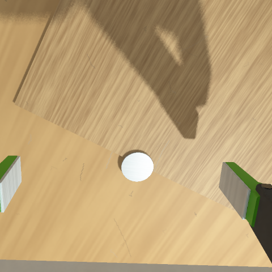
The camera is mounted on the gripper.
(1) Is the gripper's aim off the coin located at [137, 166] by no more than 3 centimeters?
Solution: yes
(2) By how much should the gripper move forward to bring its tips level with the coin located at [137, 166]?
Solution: 2.6 centimeters
